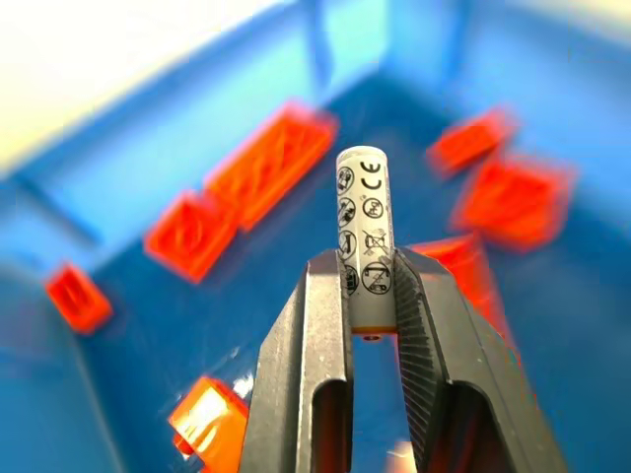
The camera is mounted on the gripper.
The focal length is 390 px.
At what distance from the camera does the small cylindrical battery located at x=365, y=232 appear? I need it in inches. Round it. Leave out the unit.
4

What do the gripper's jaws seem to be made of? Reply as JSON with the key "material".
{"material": "metal"}

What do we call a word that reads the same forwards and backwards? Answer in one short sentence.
It is called a palindrome.

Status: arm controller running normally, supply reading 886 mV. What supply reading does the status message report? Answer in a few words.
886 mV

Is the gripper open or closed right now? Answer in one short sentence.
The gripper is closed on a small white cylinder with printed symbols.

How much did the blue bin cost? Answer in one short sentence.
I can't tell the blue bin's price from a photo.

